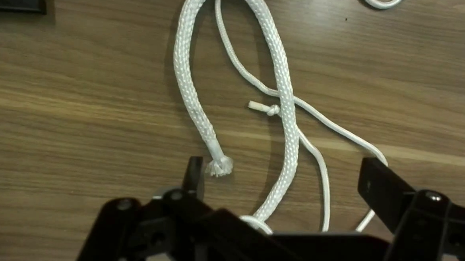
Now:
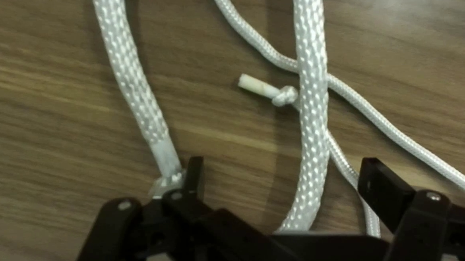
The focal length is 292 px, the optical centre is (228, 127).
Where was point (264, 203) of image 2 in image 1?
[266, 169]
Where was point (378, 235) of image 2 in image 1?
[328, 179]
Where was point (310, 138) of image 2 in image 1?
[288, 129]
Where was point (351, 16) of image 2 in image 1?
[300, 65]
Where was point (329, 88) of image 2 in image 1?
[294, 103]
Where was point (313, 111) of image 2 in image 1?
[289, 115]
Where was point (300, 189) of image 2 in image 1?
[286, 157]
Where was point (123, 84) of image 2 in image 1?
[192, 112]
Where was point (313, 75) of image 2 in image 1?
[287, 98]
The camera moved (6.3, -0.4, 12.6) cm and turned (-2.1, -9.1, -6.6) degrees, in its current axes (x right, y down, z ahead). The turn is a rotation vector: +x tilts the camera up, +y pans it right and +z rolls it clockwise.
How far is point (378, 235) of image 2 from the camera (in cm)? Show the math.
In image 1: (328, 179)
Lens distortion: small
With the camera's turn undone = (328, 179) rotated by (2.1, 9.1, 6.6) degrees = (376, 186)
Disparity in y = 186 - 235 = -49 px
Pixels from centre = 186 - 127 = 59 px
Depth = (focal length × move down - pixels from centre × move ahead) / disparity = (292 × (-0.4) - 59 × 12.6) / (-49) = (-116.8 - 743.4) / (-49) = -860.2 / (-49) = 17.6 cm
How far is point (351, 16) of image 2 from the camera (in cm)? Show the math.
In image 1: (300, 65)
Lens distortion: small
With the camera's turn undone = (300, 65) rotated by (2.1, 9.1, 6.6) degrees = (360, 62)
Disparity in y = 62 - 16 = 46 px
Pixels from centre = 62 - 127 = -65 px
Depth = (focal length × move down - pixels from centre × move ahead) / disparity = (292 × (-0.4) - (-65) × 12.6) / 46 = (-116.8 - (-819)) / 46 = 702.2 / 46 = 15.3 cm
